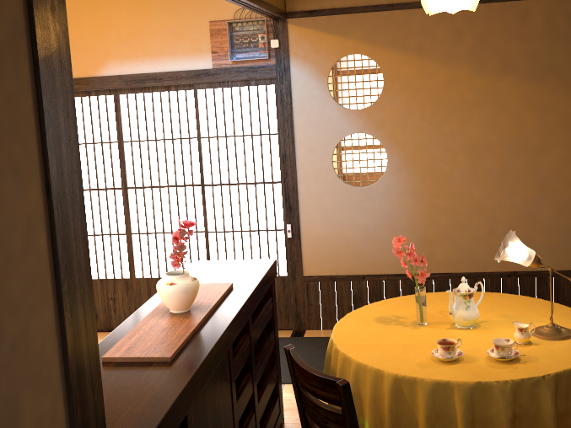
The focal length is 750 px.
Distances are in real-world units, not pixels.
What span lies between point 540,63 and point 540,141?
571 millimetres

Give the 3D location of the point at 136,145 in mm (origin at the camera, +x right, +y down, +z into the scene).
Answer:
(-1622, -749, 8102)

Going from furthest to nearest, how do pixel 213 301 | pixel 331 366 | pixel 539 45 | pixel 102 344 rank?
pixel 539 45, pixel 331 366, pixel 213 301, pixel 102 344

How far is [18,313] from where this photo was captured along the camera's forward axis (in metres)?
1.73

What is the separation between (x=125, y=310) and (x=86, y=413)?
14.2ft

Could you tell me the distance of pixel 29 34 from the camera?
5.89 feet

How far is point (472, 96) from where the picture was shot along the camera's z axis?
5.47 m

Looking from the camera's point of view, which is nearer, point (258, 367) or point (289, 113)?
point (258, 367)

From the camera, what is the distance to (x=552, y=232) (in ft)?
18.2

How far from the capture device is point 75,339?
6.49 feet

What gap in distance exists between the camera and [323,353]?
17.9 feet

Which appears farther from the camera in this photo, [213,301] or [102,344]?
[213,301]

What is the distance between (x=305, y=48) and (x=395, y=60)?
68 cm

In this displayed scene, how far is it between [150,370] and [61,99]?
1166mm

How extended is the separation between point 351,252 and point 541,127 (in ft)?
5.56

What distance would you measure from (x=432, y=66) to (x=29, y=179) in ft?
13.7

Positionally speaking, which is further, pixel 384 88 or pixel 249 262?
pixel 384 88

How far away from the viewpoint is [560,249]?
5576mm

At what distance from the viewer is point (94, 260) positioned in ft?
27.7

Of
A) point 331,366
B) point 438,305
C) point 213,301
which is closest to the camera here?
point 213,301

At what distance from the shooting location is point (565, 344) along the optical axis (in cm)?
345

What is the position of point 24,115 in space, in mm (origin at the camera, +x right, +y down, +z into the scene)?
(-619, -235, 1763)

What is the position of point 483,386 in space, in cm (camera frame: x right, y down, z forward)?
(81, 70, 311)
